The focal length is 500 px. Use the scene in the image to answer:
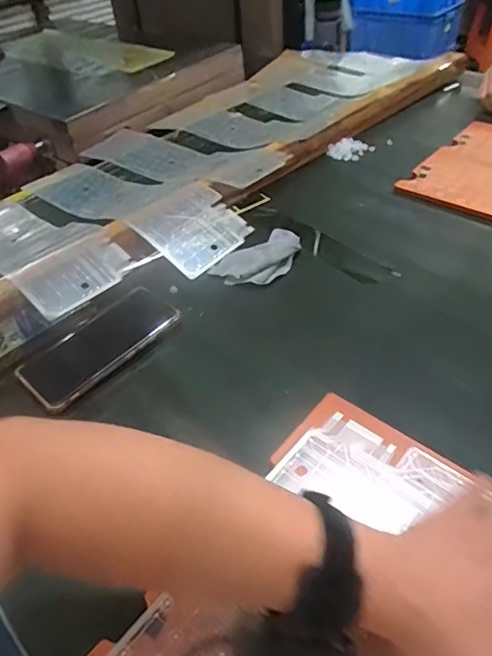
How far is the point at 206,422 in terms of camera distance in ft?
1.639

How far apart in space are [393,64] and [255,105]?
33.0 cm

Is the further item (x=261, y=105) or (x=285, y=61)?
(x=285, y=61)

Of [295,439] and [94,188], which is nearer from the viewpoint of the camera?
[295,439]

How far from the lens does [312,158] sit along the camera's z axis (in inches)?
32.03

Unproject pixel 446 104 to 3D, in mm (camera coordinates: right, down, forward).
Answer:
(407, -454, 1013)

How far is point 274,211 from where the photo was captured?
2.330 ft

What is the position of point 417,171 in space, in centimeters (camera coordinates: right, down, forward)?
(25.5, -23.3, 74.4)

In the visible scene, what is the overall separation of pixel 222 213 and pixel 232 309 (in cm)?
18.1

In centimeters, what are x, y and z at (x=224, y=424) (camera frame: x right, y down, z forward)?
(-2.1, 9.7, 50.1)

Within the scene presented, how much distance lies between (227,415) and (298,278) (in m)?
0.193

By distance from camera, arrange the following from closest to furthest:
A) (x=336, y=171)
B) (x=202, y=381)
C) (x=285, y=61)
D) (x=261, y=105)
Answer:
1. (x=202, y=381)
2. (x=336, y=171)
3. (x=261, y=105)
4. (x=285, y=61)

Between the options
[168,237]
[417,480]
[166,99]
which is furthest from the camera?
[166,99]

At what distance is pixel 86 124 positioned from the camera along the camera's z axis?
99.3 cm

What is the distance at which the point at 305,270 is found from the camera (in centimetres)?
60.6

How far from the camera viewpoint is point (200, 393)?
506 mm

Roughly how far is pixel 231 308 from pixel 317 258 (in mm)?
133

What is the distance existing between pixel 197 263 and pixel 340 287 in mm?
182

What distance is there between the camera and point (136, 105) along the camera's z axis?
1.055 meters

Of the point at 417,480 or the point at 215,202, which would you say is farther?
the point at 215,202

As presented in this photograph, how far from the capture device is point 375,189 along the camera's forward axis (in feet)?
2.379

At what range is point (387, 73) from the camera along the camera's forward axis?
107.0 cm

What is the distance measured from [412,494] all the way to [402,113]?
79.9 cm
